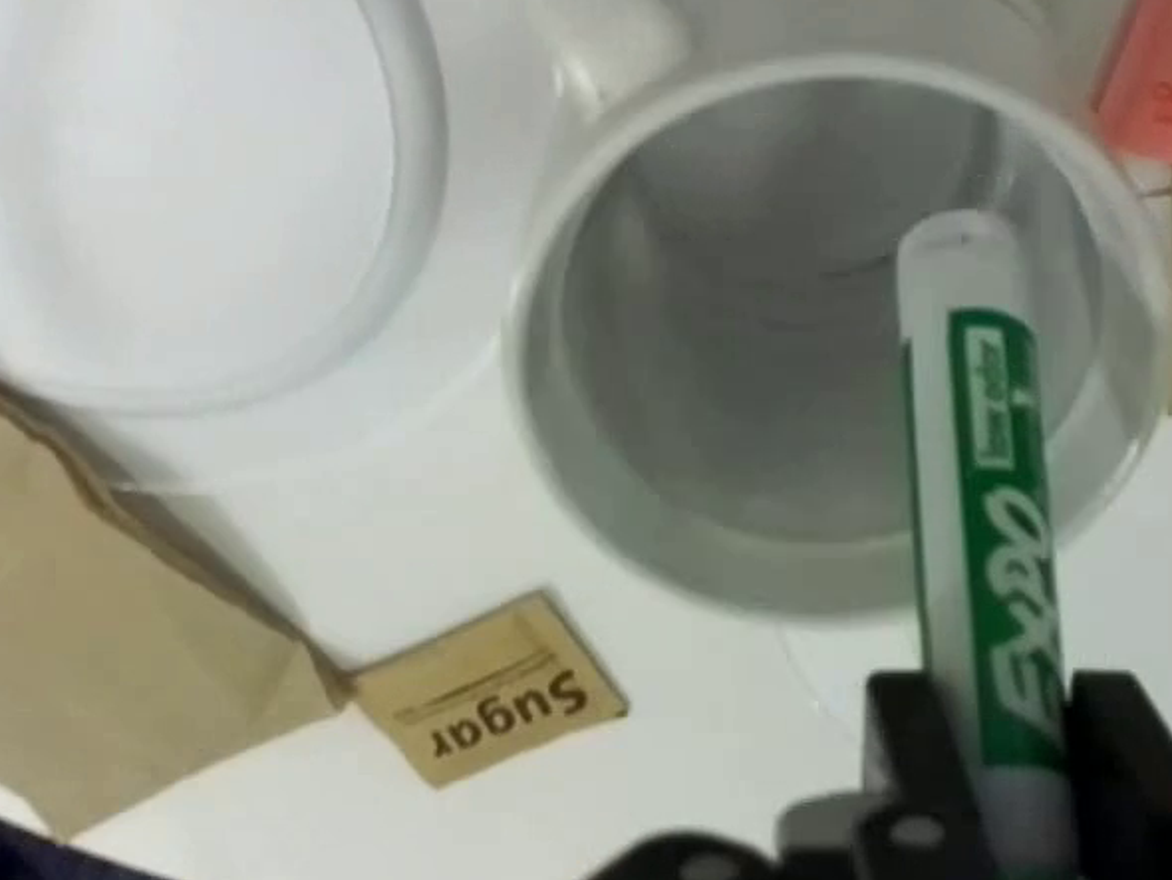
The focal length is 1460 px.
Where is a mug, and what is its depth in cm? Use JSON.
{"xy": [700, 245], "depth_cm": 28.1}
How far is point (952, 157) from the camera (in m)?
0.28
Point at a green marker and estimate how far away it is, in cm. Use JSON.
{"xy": [984, 559], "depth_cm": 16.9}
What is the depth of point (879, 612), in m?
0.22
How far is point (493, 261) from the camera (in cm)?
29.7
